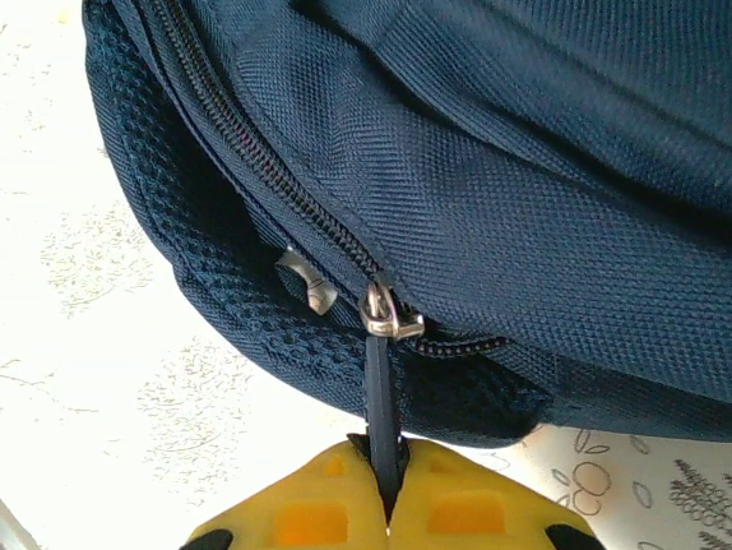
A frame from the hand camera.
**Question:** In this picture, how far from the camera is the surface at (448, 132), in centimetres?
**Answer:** Approximately 8.9 centimetres.

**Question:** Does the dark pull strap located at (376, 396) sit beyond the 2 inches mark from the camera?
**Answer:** Yes.

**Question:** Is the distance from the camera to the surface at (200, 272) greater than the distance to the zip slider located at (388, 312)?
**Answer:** Yes.

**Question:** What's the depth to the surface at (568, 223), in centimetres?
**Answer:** Approximately 8.1 centimetres.

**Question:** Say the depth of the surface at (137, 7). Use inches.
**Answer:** Approximately 4.8 inches.

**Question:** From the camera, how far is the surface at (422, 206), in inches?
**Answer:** Approximately 3.4 inches.

